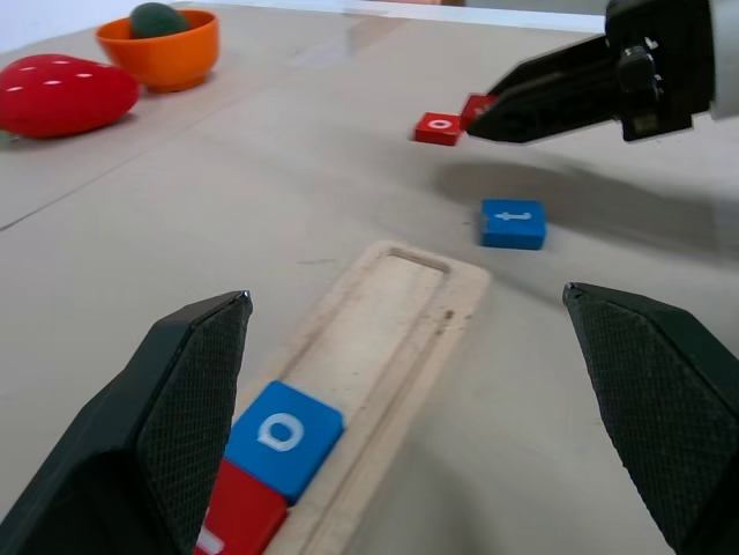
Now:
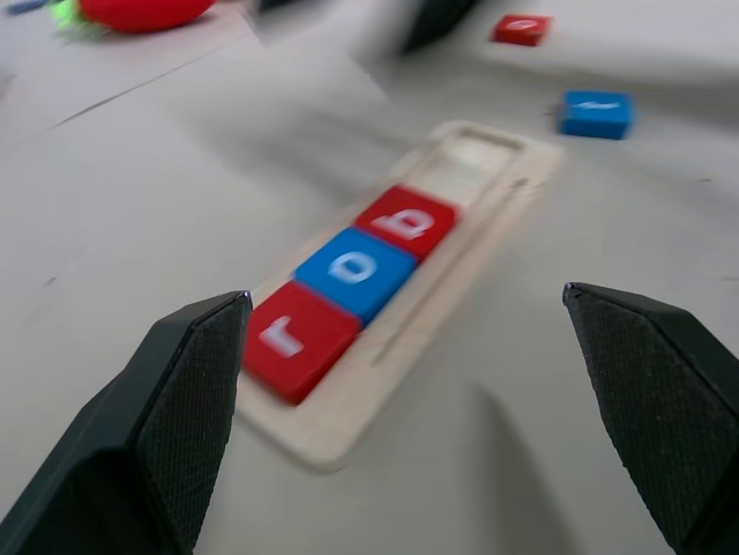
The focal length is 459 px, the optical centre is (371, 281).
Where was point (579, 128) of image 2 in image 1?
[498, 241]
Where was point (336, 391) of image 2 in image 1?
out of view
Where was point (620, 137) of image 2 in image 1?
[538, 247]
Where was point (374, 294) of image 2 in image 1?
[304, 467]
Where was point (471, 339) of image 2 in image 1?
[407, 509]
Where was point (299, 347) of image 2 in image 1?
[222, 544]
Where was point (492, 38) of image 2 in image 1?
[412, 137]
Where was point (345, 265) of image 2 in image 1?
[273, 430]
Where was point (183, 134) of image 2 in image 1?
[100, 262]
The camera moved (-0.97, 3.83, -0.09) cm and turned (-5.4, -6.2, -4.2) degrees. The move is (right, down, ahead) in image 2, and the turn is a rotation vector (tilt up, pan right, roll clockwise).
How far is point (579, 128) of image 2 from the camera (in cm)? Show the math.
Match in image 1: (498, 241)
Lens distortion: small
Without the rotation = (498, 241) rotated by (5.4, 6.2, 4.2) degrees = (560, 206)
Parallax in y = 206 - 128 = 78 px
Pixels from centre = 206 - 281 = -75 px
Depth = (focal length * move down - pixels from centre * move ahead) / parallax = (459 * 3.83 - (-75) * (-0.09)) / 78 = (1757.97 - 6.75) / 78 = 1751.22 / 78 = 22.5 cm
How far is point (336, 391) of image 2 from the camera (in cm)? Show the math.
Match in image 1: out of view, so can't triangulate
Estimated depth ~ 13.0 cm
